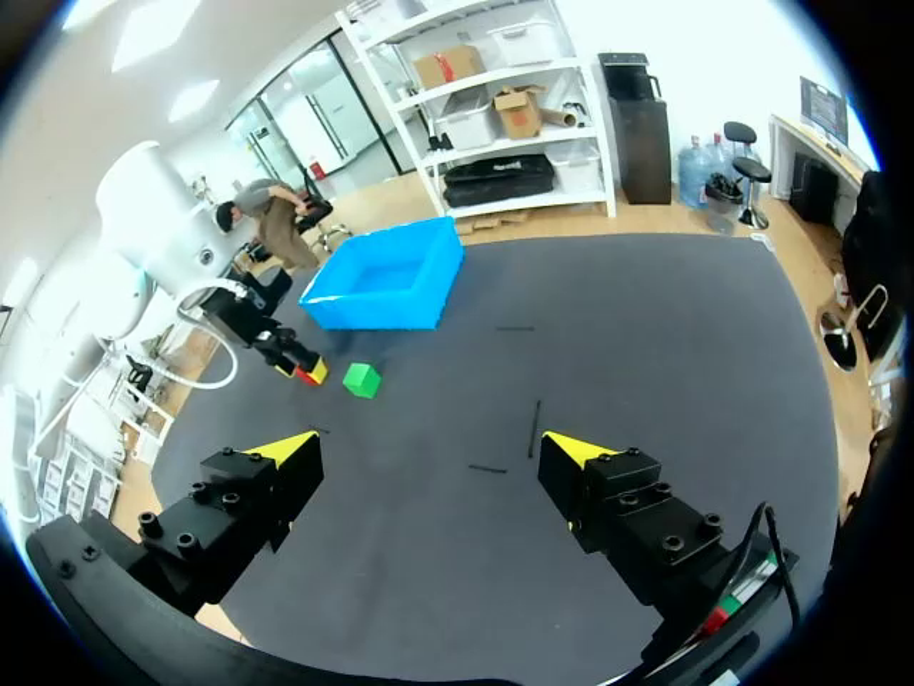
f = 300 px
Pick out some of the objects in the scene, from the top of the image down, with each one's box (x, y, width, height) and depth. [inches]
cardboard box: [494, 86, 50, 54], 46.2 in
clear plastic storage box: [436, 87, 64, 63], 50.8 in
white metal shelf: [423, 124, 174, 45], 49.0 in
clear plastic storage box: [546, 141, 57, 52], 54.2 in
black bag: [444, 154, 110, 53], 67.8 in
white metal shelf: [447, 190, 160, 29], 61.7 in
blue plastic bin: [298, 217, 166, 113], 19.7 in
green cube: [343, 363, 38, 36], 13.6 in

